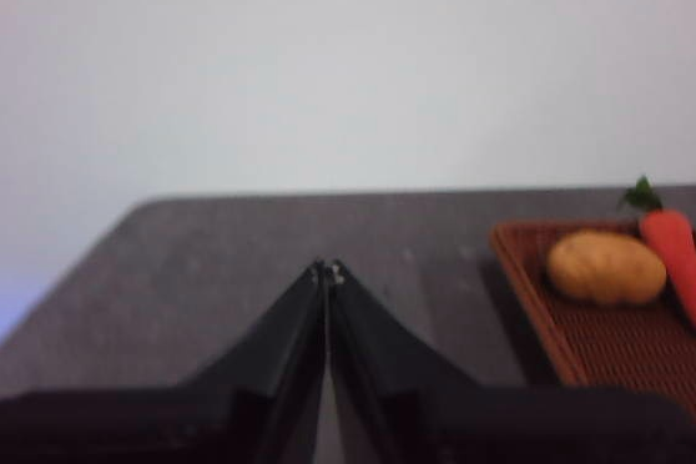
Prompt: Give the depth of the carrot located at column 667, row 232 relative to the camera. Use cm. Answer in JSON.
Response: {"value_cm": 49.8}

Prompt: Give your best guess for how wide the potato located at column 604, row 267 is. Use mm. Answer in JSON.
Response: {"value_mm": 61}

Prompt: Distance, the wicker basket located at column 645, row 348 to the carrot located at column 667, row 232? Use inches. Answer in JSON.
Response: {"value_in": 4.5}

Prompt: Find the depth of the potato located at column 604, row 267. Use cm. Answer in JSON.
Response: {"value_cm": 47.4}

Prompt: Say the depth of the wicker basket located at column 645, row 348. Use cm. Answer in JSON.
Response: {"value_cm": 43.9}

